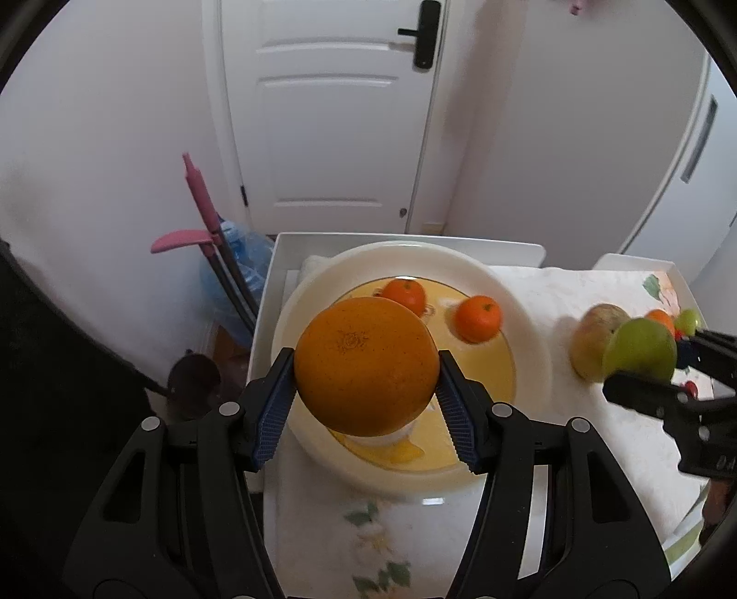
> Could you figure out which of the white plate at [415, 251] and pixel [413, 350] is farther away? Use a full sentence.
Between the white plate at [415, 251] and pixel [413, 350], the one lying at greater depth is the white plate at [415, 251].
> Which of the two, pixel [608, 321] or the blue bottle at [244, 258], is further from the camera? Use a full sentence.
Of pixel [608, 321] and the blue bottle at [244, 258], the one with the larger depth is the blue bottle at [244, 258].
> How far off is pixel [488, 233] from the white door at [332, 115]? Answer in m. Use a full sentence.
The vector from the white door at [332, 115] to pixel [488, 233] has a length of 0.699 m.
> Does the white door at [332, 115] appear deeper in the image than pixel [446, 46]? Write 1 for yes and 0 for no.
1
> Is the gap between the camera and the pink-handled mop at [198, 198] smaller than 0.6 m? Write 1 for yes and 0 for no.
1
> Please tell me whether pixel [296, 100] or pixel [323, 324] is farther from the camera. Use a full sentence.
Measured from the camera, the farther of pixel [296, 100] and pixel [323, 324] is pixel [296, 100].
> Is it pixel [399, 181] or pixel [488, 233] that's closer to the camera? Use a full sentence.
The nearer to the camera, of pixel [399, 181] and pixel [488, 233], is pixel [488, 233].
